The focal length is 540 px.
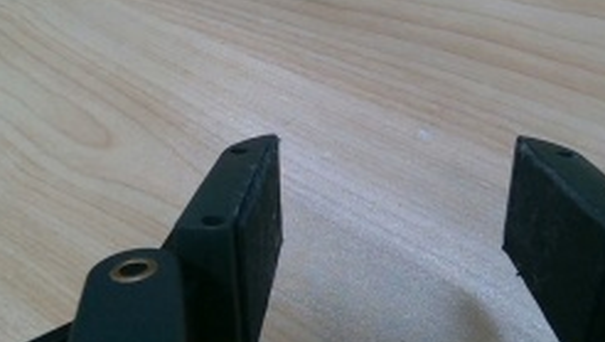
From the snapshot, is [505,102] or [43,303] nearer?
[43,303]

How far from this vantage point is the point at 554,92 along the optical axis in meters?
0.15

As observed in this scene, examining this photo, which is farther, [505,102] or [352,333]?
[505,102]

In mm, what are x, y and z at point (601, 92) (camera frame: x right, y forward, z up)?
(86, 146, 23)

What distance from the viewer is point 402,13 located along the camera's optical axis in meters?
0.17

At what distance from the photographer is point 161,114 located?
15.7 cm

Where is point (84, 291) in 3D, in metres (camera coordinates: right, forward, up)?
(-0.026, 0.067, -0.015)

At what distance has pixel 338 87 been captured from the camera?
6.16 inches

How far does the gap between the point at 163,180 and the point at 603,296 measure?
10.7 cm

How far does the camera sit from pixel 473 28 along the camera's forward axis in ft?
0.54

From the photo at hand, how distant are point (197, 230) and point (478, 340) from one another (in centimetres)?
7.0

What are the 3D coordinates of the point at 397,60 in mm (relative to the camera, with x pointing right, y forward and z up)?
(29, 160, 34)

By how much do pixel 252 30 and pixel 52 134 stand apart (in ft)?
0.22

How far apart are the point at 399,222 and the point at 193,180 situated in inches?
2.15

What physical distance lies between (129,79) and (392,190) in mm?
88

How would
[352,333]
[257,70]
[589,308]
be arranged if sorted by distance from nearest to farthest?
1. [589,308]
2. [352,333]
3. [257,70]

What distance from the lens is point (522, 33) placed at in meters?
0.16

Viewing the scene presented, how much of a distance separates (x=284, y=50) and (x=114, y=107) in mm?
53

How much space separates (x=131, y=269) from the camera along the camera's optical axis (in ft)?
0.24

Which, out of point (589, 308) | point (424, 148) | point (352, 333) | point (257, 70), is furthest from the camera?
point (257, 70)

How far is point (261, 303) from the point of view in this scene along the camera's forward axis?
0.09 meters

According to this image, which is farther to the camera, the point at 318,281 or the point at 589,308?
the point at 318,281

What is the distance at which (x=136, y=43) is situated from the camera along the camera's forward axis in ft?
0.58
